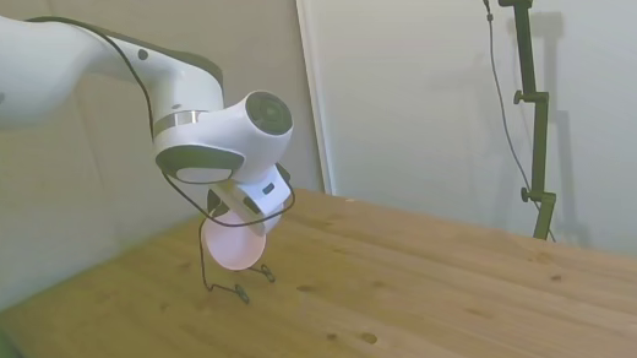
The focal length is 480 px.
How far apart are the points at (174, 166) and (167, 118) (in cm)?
6.2
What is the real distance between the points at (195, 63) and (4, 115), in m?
0.255
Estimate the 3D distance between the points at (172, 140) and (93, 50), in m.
0.135
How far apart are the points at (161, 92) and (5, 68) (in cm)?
22.0
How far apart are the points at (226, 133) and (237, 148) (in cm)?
2.7
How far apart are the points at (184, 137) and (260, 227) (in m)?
0.228
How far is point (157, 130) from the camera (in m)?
0.615
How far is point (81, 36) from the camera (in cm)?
52.3
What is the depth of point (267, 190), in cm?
73.5
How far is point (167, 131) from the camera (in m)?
0.604
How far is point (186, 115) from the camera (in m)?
0.611
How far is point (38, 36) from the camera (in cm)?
46.4
